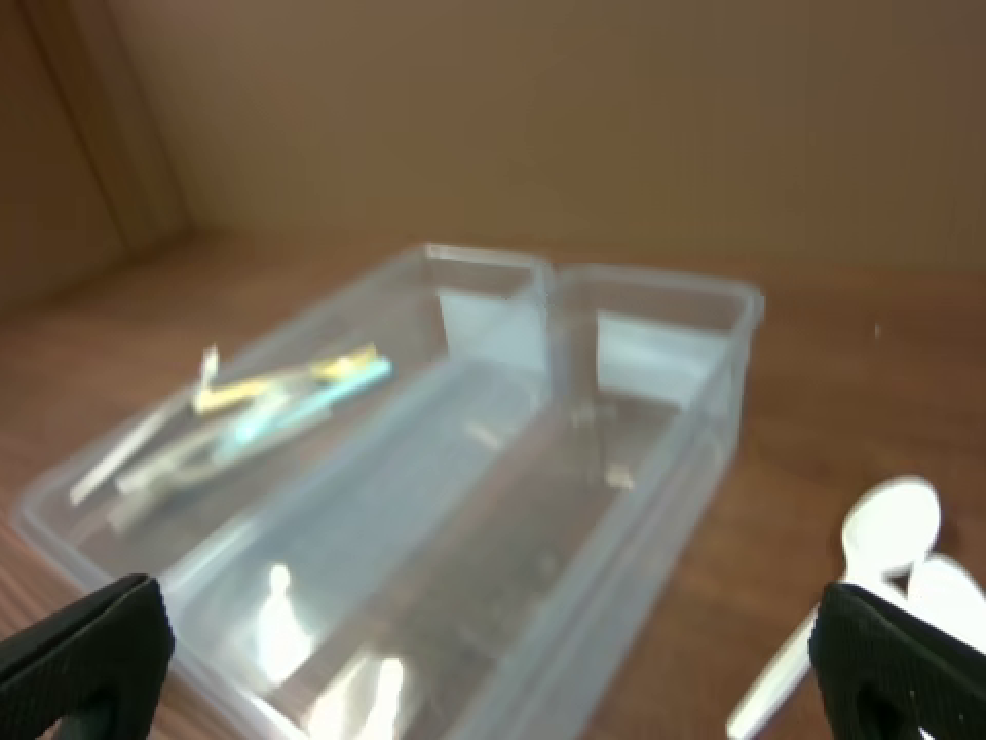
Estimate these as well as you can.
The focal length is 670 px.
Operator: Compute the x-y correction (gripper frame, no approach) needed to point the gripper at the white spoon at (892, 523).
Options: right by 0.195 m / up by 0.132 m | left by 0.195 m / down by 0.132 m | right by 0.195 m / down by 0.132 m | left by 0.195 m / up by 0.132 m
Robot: right by 0.195 m / down by 0.132 m
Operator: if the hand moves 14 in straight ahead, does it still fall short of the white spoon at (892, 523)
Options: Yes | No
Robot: No
